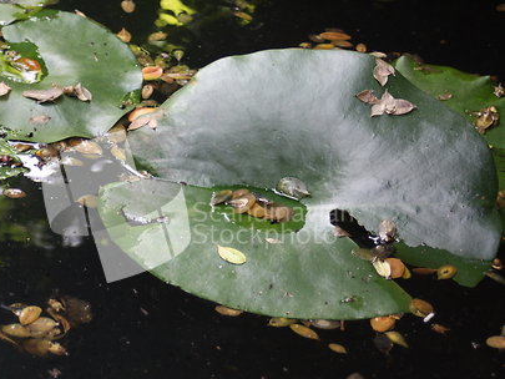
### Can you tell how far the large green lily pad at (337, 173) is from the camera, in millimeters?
Roughly 436 mm.

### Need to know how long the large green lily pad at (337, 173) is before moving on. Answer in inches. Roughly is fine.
Roughly 10 in.

